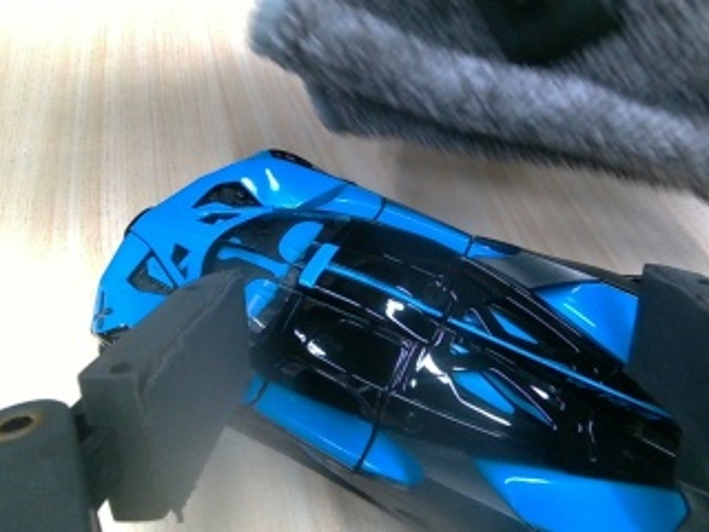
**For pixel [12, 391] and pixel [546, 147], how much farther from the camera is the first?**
0.025 meters

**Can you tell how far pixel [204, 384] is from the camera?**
0.073 meters

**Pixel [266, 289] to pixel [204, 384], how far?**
0.028 meters

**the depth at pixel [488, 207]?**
0.153 meters

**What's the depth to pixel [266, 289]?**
0.098 meters

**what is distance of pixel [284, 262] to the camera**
0.102 meters

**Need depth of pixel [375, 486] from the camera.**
0.080 meters

